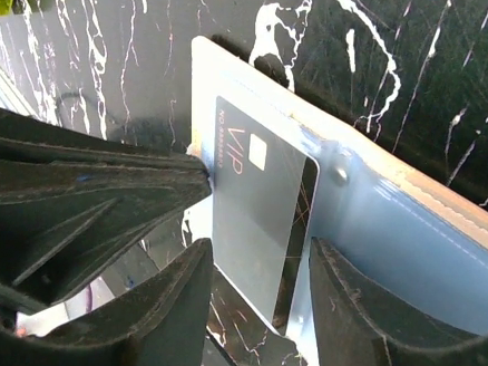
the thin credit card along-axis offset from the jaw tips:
0.025m
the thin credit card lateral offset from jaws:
right by 0.002m
